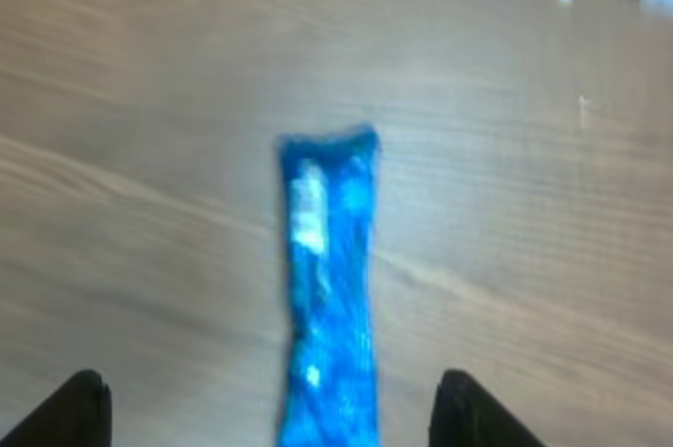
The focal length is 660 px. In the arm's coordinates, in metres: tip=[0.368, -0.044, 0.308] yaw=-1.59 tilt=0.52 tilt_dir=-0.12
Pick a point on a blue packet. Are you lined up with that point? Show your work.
Blue packet: at (330, 295)
Spot straight below the gripper: (230, 258)
Gap right in the image ≈ 0.056 m
Gap up in the image ≈ -0.019 m
Image right, in the arm's axes = (cos(yaw), sin(yaw)) = (cos(-1.59), sin(-1.59)) = (-0.019, -1.000)
Image up, in the arm's axes = (-sin(yaw), cos(yaw)) = (1.000, -0.019)
Move = gap right × image right + gap up × image up = 0.056 × (-0.019, -1.000) + (-0.019) × (1.000, -0.019) = (-0.020, -0.056) m
Goal = tip + move = (0.368, -0.044) + (-0.020, -0.056) = (0.348, -0.100) m
Length of the move = √((-0.020)² + (-0.056)²) = 0.059 m
Lined up (within 0.02 m)? 0.059 ≥ 0.02, so no
